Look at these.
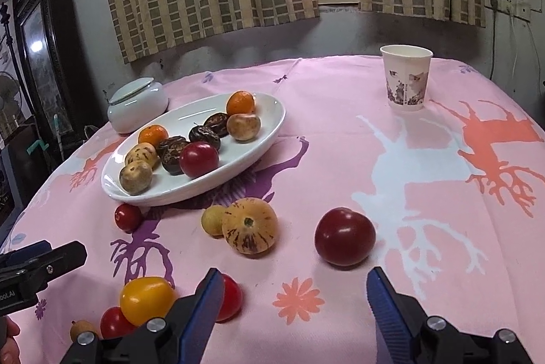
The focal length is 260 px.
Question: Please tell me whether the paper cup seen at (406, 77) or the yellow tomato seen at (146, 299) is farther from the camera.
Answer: The paper cup.

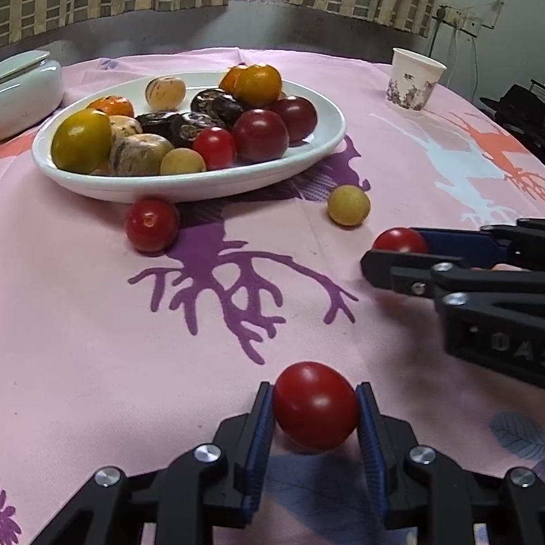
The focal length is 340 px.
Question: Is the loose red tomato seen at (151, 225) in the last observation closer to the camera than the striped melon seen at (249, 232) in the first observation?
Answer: Yep.

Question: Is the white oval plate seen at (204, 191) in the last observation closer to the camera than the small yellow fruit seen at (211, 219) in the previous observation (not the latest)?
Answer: Yep.

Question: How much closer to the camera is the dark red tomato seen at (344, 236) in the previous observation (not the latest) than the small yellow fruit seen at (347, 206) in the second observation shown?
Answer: 3.3 centimetres.

